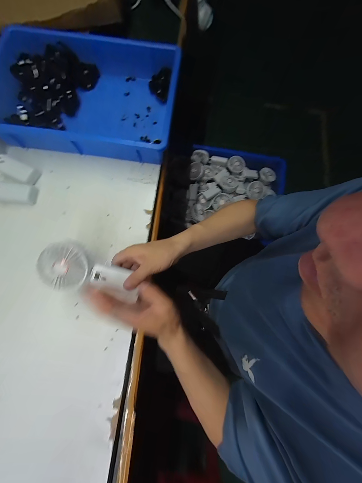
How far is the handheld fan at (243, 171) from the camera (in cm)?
93.9
